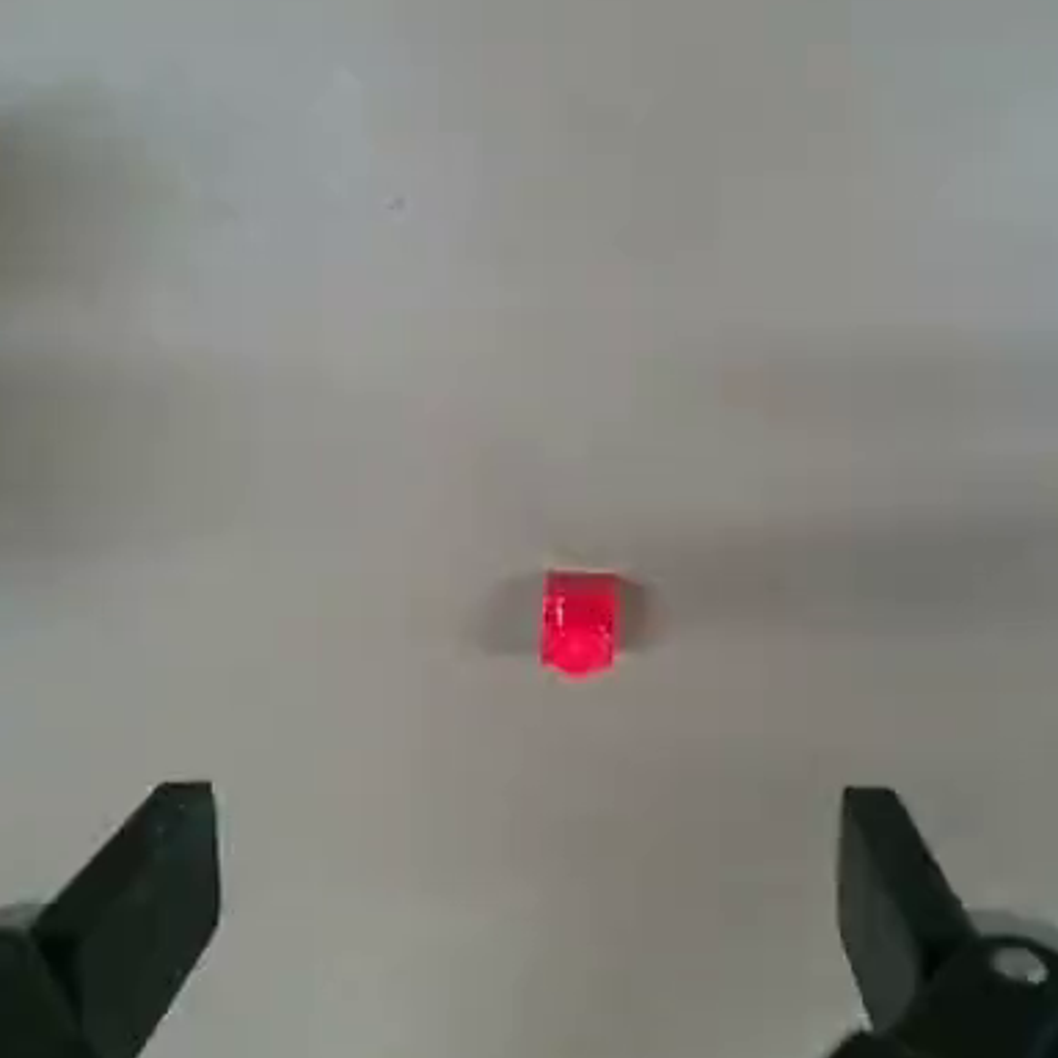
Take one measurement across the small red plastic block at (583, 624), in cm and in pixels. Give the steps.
Actual span: about 3.0 cm
Edges: (541, 622), (615, 626)
Span in the image = sqrt((615 - 541)^2 + (626 - 622)^2) = 74 px
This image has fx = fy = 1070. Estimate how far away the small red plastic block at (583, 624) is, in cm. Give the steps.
Distance = focal length * actual span / span in the image = 1070 * 3.0 / 74 = 43.4 cm
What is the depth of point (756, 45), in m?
0.44
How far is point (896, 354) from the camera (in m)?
0.46
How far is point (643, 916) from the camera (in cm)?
50.0
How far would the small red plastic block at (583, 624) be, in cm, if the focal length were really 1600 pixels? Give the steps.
Distance = focal length * actual span / span in the image = 1600 * 3.0 / 74 = 64.9 cm
